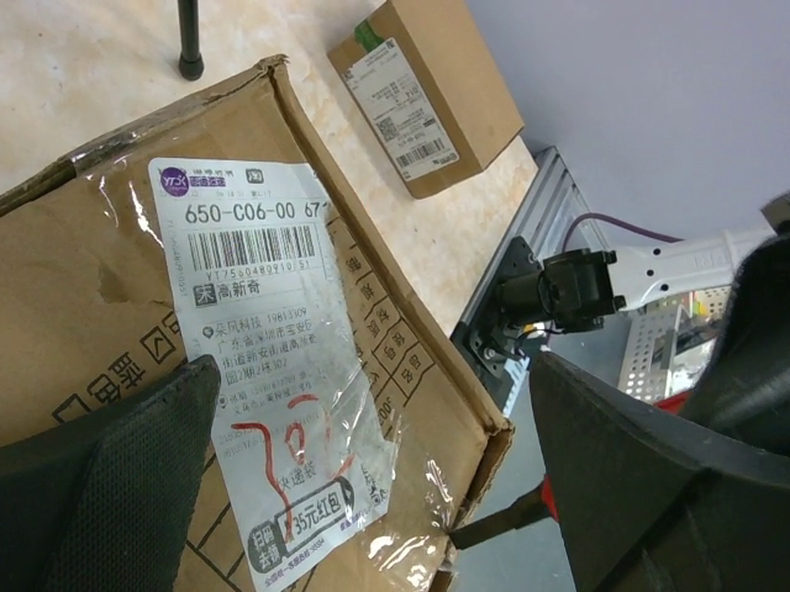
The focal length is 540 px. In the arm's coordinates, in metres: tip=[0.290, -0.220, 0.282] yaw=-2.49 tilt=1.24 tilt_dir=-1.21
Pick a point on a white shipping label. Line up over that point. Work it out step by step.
White shipping label: pixel (306, 455)
Where the gripper would land: (307, 376)
Error right in the picture ~ 0.000 m
Error up in the picture ~ -0.025 m
Picture right, in the arm's axes = (cos(yaw), sin(yaw)) = (cos(-2.49), sin(-2.49)) = (-0.795, -0.606)
Picture up, in the arm's axes = (-sin(yaw), cos(yaw)) = (0.606, -0.795)
Move = error right * picture right + error up * picture up = 0.000 * (-0.795, -0.606) + (-0.025) * (0.606, -0.795) = (-0.015, 0.020) m
New position = tip + move = (0.290, -0.220) + (-0.015, 0.020) = (0.275, -0.200) m
Distance to move = sqrt((-0.015)**2 + 0.020**2) = 0.025 m
Already lined up (within 0.02 m)? 0.025 >= 0.02, so no
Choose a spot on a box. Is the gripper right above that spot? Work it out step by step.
Box: pixel (411, 61)
Where the gripper would land: (307, 376)
Error right in the picture ~ 0.199 m
Error up in the picture ~ 0.316 m
Picture right, in the arm's axes = (cos(yaw), sin(yaw)) = (cos(-2.49), sin(-2.49)) = (-0.795, -0.606)
Picture up, in the arm's axes = (-sin(yaw), cos(yaw)) = (0.606, -0.795)
Move = error right * picture right + error up * picture up = 0.199 * (-0.795, -0.606) + 0.316 * (0.606, -0.795) = (0.033, -0.372) m
New position = tip + move = (0.290, -0.220) + (0.033, -0.372) = (0.323, -0.592) m
Distance to move = sqrt(0.033**2 + (-0.372)**2) = 0.373 m
Lined up (within 0.02 m)? 0.373 >= 0.02, so no
